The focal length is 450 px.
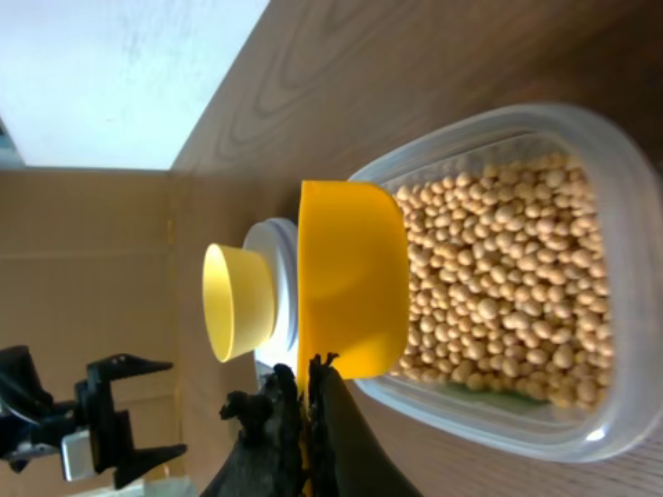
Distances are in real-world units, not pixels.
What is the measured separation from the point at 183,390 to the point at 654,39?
111.9 centimetres

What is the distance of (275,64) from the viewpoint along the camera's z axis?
0.511 meters

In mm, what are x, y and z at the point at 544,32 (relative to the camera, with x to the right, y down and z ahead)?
(101, -103, 221)

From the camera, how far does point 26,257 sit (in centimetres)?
103.1

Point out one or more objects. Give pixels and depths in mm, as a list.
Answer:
- scoop (357, 276): 120 mm
- tan beans (502, 289): 184 mm

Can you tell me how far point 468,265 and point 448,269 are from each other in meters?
0.012

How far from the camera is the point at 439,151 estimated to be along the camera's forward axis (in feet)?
0.601

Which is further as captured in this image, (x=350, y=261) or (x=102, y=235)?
(x=102, y=235)

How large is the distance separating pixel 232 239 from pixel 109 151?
1.719 ft

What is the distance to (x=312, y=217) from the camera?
12.4cm

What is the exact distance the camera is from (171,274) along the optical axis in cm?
117.8

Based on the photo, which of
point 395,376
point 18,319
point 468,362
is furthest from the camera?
point 18,319

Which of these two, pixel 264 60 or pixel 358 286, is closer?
pixel 358 286

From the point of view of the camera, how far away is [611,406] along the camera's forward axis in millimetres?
126

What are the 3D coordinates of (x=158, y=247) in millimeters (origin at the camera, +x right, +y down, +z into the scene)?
(-469, -2, 1172)

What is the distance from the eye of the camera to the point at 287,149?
48.7 cm

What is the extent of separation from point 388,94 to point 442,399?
22.1cm

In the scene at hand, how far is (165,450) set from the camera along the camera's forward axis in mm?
496
